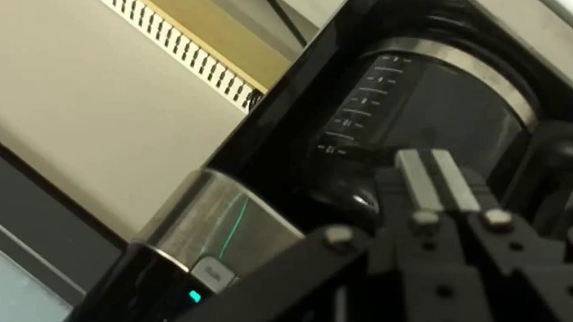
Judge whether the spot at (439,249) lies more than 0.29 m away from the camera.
No
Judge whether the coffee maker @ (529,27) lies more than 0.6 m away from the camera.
No
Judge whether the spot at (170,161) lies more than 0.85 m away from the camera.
No
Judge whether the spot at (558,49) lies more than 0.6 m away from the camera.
No
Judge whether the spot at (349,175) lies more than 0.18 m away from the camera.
Yes
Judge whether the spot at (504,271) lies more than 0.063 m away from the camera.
Yes
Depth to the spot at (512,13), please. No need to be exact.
0.35 m or so.
